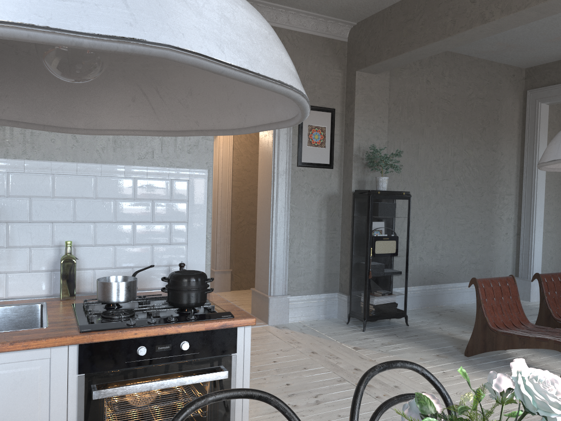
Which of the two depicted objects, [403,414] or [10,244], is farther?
[10,244]

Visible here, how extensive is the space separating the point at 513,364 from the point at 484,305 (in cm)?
368

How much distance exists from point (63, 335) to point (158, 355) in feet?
1.18

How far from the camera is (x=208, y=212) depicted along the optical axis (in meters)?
2.78

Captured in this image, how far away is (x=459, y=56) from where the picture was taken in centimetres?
633

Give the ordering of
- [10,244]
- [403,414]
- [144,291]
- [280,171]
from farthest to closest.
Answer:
[280,171] → [144,291] → [10,244] → [403,414]

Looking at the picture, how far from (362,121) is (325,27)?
1.10 metres

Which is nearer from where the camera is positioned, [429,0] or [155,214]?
[155,214]

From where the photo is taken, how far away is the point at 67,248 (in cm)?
231

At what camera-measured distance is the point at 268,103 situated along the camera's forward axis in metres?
0.47

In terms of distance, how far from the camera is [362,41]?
5238mm

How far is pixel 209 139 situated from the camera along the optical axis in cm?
277

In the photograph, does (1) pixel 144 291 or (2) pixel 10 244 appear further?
(1) pixel 144 291

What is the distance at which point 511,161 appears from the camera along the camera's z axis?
6.90m

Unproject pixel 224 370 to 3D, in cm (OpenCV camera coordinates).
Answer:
(-32, 67, 204)

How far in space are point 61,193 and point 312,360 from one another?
8.27ft

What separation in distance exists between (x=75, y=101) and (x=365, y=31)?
5087mm

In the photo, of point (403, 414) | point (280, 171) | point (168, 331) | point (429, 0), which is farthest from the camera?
point (280, 171)

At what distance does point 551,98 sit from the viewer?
6.56m

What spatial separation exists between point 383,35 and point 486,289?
2.67 meters

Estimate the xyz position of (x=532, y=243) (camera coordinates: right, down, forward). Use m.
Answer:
(3.23, 0.46, 6.79)

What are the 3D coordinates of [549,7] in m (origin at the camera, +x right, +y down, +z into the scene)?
(1.76, -1.44, 3.43)

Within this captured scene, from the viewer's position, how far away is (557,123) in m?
7.36
